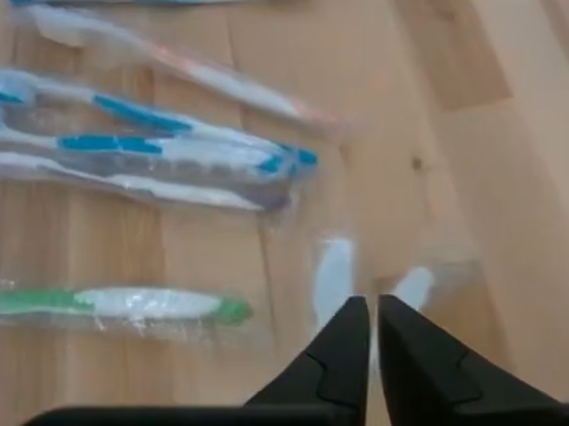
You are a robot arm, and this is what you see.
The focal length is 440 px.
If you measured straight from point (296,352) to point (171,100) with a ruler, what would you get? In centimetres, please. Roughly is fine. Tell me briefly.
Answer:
The segment joining point (296,352) and point (171,100) has a length of 14 centimetres.
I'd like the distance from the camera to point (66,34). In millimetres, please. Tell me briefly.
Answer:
Along the camera's viewing axis, point (66,34) is 264 millimetres out.
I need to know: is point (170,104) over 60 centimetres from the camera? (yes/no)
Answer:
No
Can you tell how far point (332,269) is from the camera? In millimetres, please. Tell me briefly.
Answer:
Point (332,269) appears at a camera distance of 185 millimetres.
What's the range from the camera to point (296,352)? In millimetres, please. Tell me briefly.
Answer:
The estimated depth of point (296,352) from the camera is 174 millimetres.
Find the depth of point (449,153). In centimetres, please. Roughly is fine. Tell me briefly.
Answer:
The camera is separated from point (449,153) by 20 centimetres.
